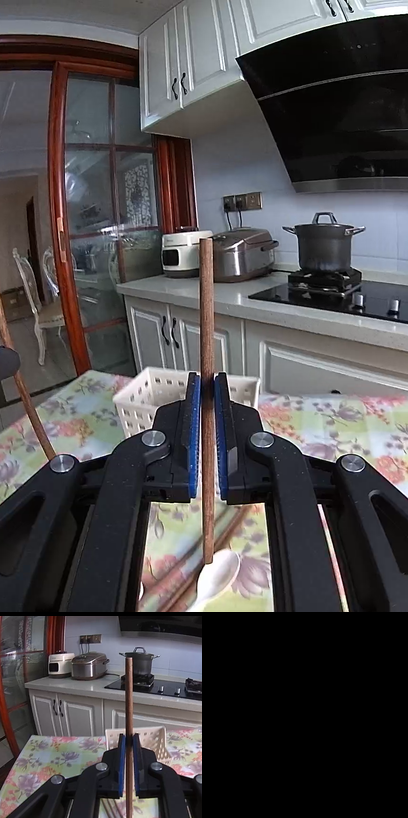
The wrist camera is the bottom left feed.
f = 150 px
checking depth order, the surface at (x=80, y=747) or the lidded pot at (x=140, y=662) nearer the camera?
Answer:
the surface at (x=80, y=747)
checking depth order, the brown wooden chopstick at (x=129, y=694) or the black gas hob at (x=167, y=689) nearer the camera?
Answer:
the brown wooden chopstick
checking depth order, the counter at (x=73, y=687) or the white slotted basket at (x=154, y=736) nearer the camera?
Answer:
the white slotted basket
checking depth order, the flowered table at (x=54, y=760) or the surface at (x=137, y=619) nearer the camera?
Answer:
the flowered table at (x=54, y=760)
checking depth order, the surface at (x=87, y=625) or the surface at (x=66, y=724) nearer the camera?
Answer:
the surface at (x=66, y=724)
